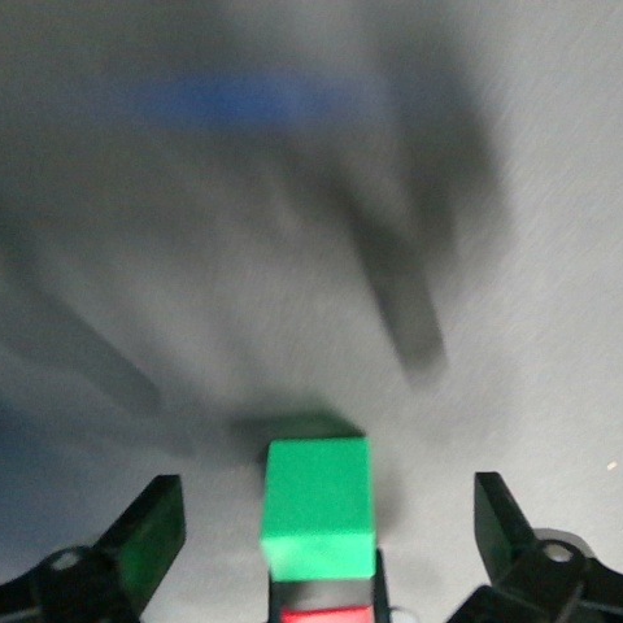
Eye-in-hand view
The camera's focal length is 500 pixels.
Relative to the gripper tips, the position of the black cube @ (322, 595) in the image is lower.
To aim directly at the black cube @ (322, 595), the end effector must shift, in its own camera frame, down.
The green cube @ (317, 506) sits 0.6 in from the gripper's fingertips.
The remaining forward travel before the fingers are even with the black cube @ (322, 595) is 0.8 in.
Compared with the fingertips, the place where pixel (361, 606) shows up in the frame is lower.
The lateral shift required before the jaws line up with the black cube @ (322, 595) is 0.2 in to the left.
